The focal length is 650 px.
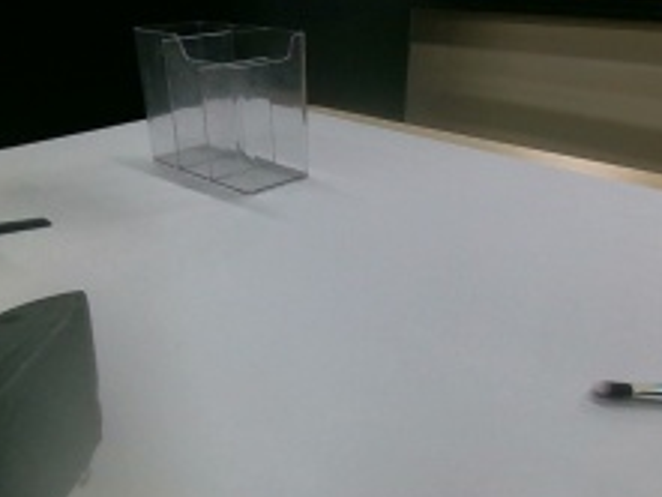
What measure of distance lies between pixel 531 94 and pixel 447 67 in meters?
0.232

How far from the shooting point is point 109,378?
0.258m

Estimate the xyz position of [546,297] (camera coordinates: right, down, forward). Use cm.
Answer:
(10.1, 2.3, 30.2)

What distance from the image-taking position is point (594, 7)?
141.3 centimetres

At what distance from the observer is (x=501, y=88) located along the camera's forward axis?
1593 mm

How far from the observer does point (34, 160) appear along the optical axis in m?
0.541

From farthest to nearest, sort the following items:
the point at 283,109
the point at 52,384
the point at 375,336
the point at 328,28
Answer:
the point at 328,28
the point at 283,109
the point at 375,336
the point at 52,384

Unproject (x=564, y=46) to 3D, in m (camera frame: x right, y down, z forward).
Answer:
(0.530, -0.457, 1.475)

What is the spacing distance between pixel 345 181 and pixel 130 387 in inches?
9.88

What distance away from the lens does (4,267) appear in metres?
0.354

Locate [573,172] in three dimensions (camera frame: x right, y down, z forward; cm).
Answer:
(17.5, -5.5, 46.7)

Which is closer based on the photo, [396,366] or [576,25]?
[396,366]

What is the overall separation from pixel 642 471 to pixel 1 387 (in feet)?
0.633

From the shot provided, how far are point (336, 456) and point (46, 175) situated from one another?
0.383 meters

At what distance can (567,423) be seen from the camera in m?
0.220

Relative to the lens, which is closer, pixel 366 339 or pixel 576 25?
pixel 366 339

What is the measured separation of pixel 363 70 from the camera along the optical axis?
1.322 meters

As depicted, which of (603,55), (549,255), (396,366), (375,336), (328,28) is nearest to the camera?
(396,366)

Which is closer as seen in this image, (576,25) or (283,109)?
(283,109)

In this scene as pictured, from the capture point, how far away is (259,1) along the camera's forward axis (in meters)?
1.116

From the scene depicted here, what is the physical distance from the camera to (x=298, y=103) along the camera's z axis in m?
0.447

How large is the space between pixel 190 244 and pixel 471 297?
166 millimetres

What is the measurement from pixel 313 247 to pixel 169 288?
0.272ft
